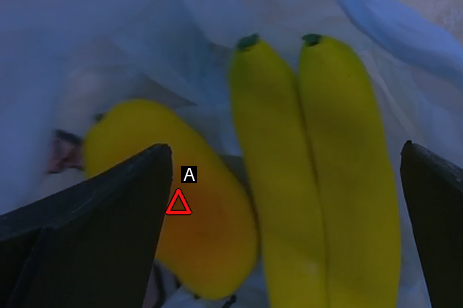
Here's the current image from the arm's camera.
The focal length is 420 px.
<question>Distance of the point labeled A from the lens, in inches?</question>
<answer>~7.8 inches.</answer>
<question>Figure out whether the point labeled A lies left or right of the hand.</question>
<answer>Left.</answer>
